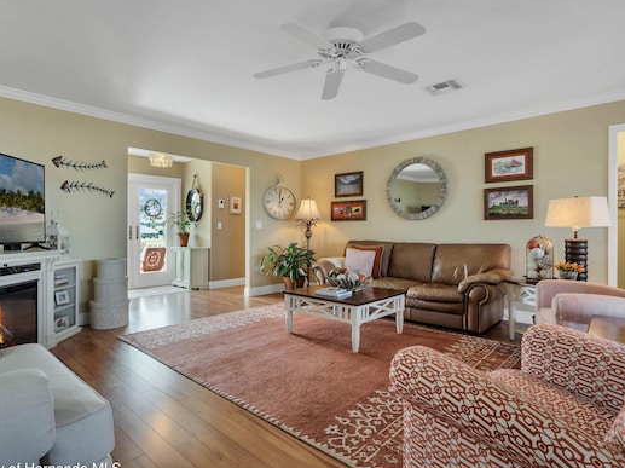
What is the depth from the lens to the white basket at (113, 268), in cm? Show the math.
Edge pixels: (95, 269), (126, 268)
True size across the view ≈ 34.1 cm
Apparent size = √((126 - 95)² + (269 - 268)²) = 31 px
Focal length ≈ 350 px
Depth = focal length × true size / apparent size = 350 × 34.1 / 31 = 385.0 cm
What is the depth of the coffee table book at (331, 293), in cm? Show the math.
Edge pixels: (315, 291), (352, 295)
True size across the view ≈ 35.4 cm
Apparent size = √((352 - 315)² + (295 - 291)²) = 37 px
Depth = focal length × true size / apparent size = 350 × 35.4 / 37 = 334.9 cm
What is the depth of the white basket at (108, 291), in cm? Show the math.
Edge pixels: (92, 290), (128, 290)
True size across the view ≈ 38.3 cm
Apparent size = 128 - 92 = 36 px
Depth = focal length × true size / apparent size = 350 × 38.3 / 36 = 372.4 cm
